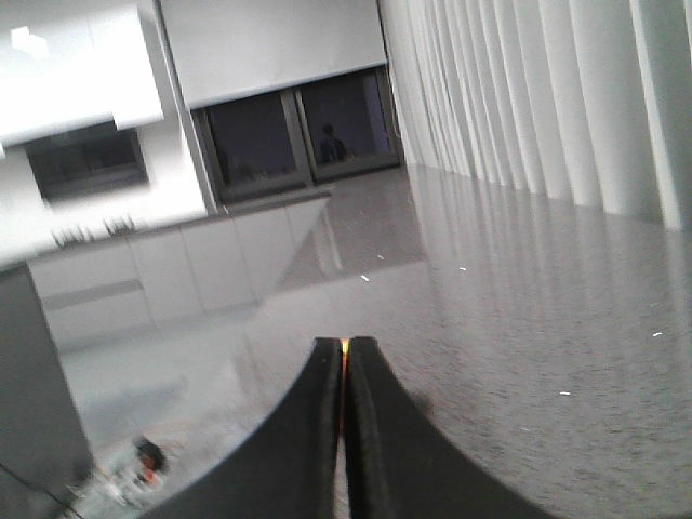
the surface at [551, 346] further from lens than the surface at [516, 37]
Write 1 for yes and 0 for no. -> 0
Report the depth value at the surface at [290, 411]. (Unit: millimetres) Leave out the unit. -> 88
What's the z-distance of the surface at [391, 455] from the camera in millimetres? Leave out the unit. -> 75
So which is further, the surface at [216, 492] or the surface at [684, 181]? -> surface at [684, 181]
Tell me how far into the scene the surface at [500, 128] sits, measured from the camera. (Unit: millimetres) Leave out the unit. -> 1737
